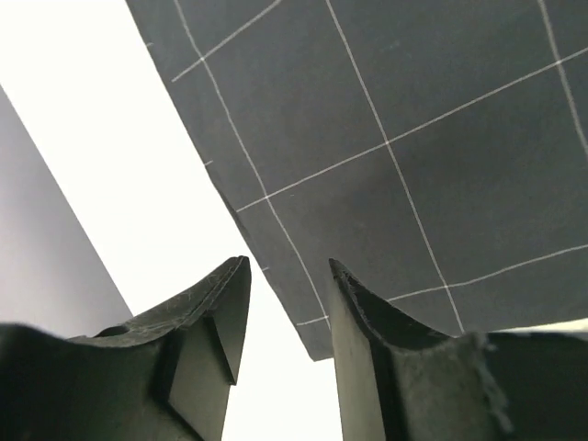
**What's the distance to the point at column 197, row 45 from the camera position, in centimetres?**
23 centimetres

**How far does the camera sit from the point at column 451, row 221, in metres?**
0.21 metres

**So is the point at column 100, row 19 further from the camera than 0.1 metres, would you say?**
yes

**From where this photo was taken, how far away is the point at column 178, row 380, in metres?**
0.06 metres

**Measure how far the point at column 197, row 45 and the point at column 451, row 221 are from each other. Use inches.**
7 inches

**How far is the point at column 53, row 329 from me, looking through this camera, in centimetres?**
33 centimetres

